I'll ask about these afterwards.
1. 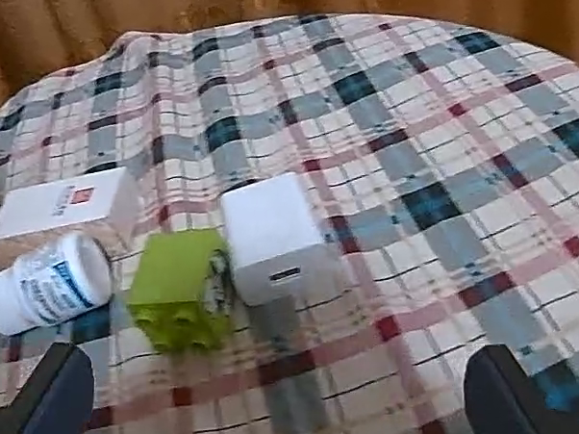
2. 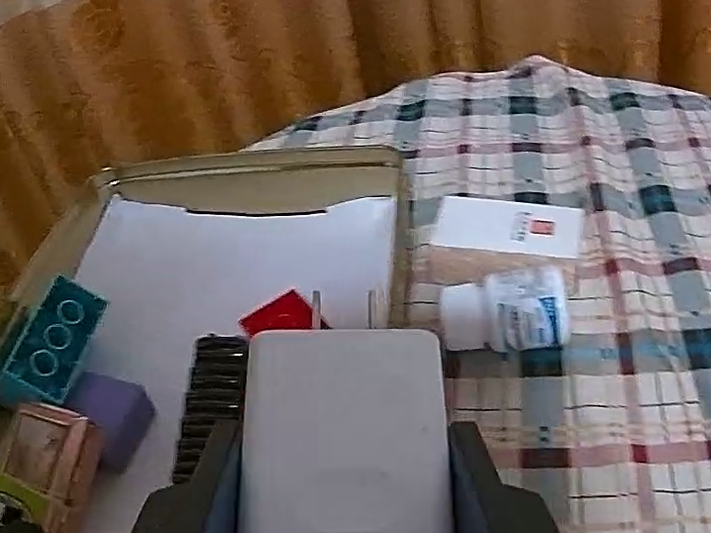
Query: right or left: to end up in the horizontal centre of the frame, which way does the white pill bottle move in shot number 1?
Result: Right.
